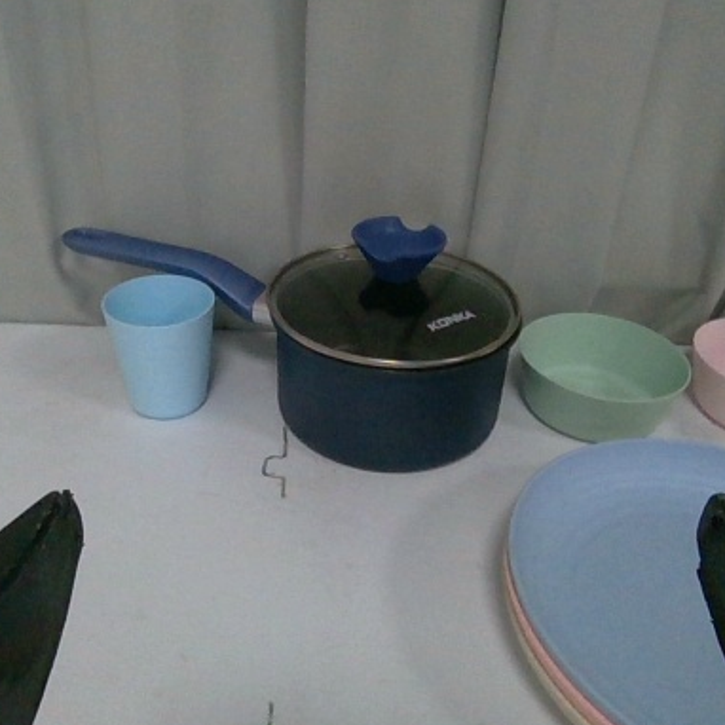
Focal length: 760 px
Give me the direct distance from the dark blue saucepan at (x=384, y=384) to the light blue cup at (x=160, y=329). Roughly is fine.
149 mm

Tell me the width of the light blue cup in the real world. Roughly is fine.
64 mm

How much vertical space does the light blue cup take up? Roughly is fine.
86 mm

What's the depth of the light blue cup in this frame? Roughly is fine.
491 mm

